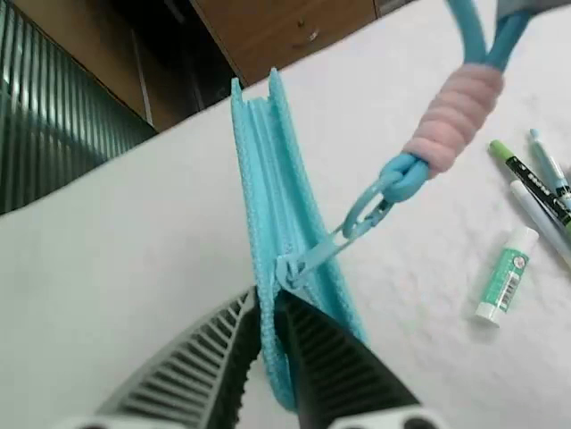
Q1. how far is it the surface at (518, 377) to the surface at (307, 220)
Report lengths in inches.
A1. I get 10.0 inches.

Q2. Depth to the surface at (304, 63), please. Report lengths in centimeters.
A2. It's roughly 52.7 centimeters from the lens.

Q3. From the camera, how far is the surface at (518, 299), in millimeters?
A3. Maybe 325 millimeters.

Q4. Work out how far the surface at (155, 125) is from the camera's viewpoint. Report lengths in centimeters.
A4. Its depth is about 142.0 centimeters.

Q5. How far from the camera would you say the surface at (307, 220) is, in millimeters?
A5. About 152 millimeters.

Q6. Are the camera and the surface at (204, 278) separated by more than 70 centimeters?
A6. no

